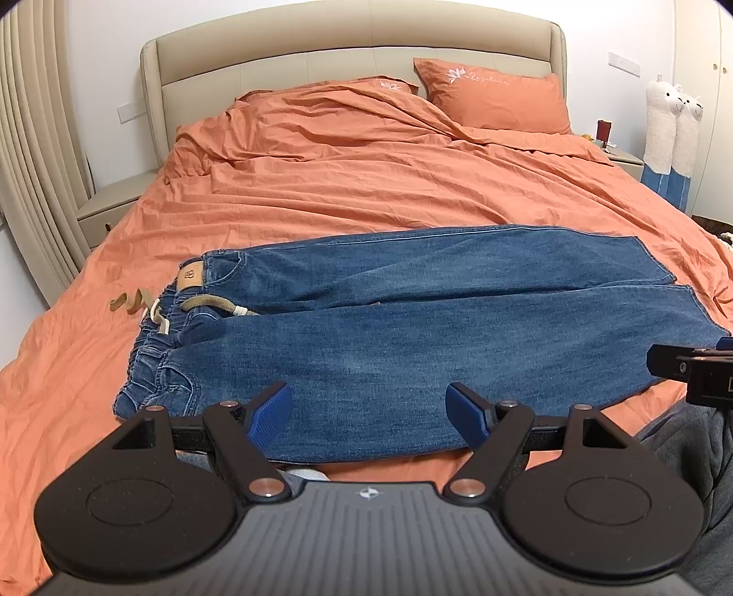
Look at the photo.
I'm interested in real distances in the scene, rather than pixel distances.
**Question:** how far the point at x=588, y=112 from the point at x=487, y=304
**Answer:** I'd say 171.2cm.

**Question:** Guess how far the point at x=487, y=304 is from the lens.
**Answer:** Looks like 43.6cm.

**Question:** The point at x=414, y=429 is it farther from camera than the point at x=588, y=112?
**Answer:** no

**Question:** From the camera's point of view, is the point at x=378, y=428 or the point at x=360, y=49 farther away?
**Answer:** I'd go with the point at x=360, y=49.

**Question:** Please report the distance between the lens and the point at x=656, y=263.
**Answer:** It's roughly 49.5cm from the lens.

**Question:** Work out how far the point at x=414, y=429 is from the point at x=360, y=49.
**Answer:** Close to 137.3cm.

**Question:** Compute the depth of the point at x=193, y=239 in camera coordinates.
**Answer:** 58.8cm, roughly.

